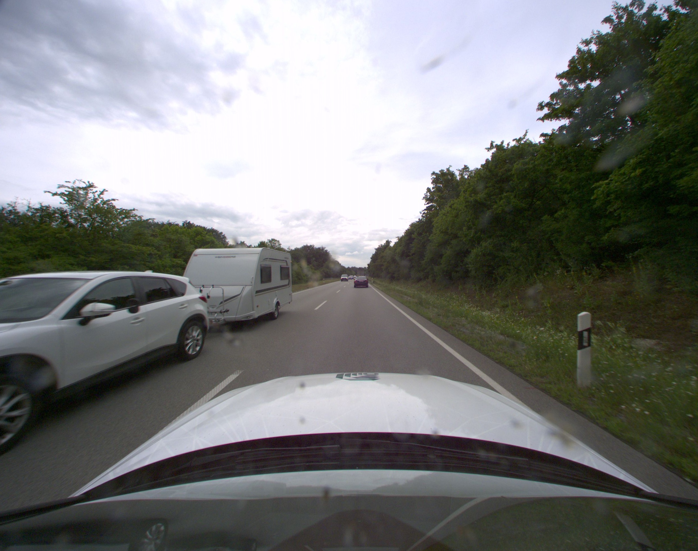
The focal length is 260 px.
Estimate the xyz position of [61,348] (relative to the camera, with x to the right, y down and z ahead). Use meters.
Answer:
(-3.38, 0.86, 3.03)

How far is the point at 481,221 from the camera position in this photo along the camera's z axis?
1685 centimetres

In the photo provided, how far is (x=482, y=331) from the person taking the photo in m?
7.07

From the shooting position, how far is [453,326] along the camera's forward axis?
7485mm

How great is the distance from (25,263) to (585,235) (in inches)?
1139

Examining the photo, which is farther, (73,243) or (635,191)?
(73,243)

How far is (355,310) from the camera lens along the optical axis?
11586 mm

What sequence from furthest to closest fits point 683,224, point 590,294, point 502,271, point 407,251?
1. point 407,251
2. point 502,271
3. point 590,294
4. point 683,224

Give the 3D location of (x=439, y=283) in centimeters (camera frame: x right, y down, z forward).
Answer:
(707, 75, 2160)

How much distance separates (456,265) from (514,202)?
6744 millimetres

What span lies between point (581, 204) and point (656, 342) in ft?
20.6

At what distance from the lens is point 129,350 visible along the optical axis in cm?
359

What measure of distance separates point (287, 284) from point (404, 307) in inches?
213

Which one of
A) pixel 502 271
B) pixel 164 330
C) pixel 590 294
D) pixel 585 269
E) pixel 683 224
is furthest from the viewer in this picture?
pixel 502 271

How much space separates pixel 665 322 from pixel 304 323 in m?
9.02

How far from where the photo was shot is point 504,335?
693cm

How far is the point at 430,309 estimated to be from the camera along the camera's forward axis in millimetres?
11587

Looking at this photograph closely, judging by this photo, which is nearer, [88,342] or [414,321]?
[88,342]

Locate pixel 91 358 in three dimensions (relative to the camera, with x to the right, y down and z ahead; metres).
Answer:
(-3.12, 0.99, 3.11)

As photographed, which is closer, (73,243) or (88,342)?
(88,342)

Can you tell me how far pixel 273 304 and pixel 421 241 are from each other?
964 inches

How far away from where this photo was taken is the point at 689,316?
578cm

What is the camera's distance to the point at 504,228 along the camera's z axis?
16.0 metres
